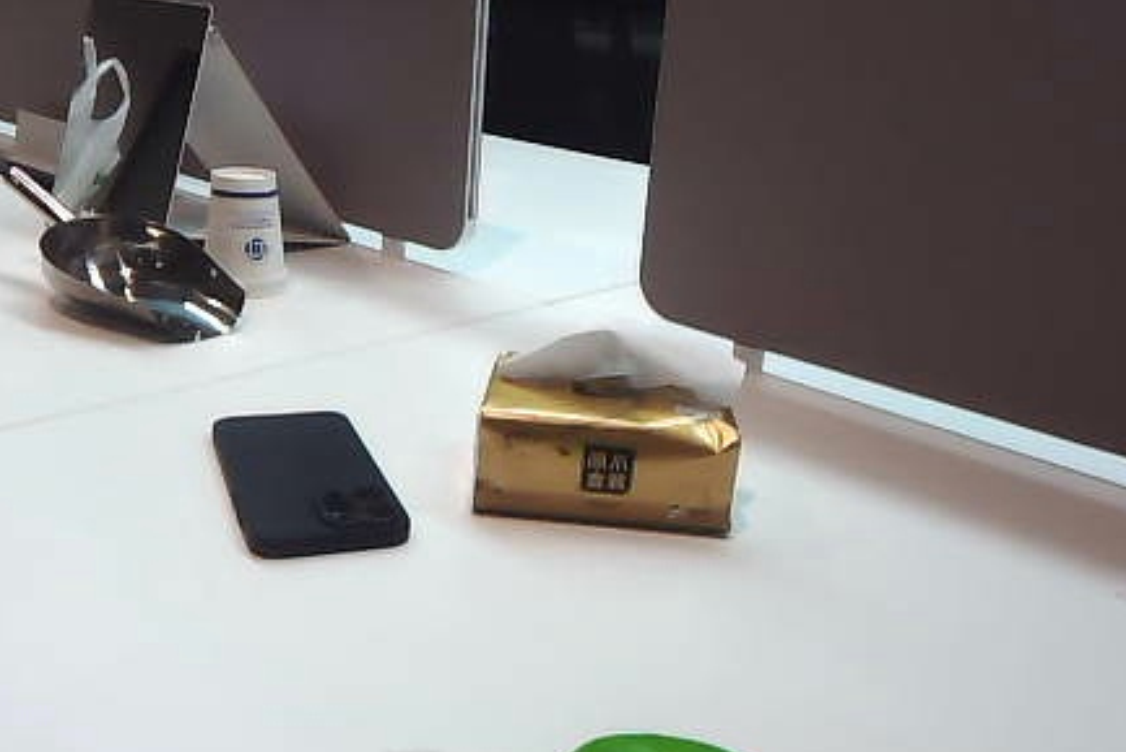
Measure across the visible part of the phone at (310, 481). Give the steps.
Physical size ≈ 8.0 cm
Endpoints: (229, 490), (382, 474)
Size in the image = √((382 - 229)² + (490 - 474)²) = 154 px
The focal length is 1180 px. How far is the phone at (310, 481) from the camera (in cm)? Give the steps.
Depth = focal length × physical size / size in the image = 1180 × 8.0 / 154 = 61.3 cm
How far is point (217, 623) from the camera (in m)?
0.502
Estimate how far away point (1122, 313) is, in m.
0.685
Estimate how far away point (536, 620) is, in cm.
52.2
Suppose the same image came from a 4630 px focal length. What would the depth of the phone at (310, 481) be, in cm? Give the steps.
Depth = focal length × physical size / size in the image = 4630 × 8.0 / 154 = 240.5 cm
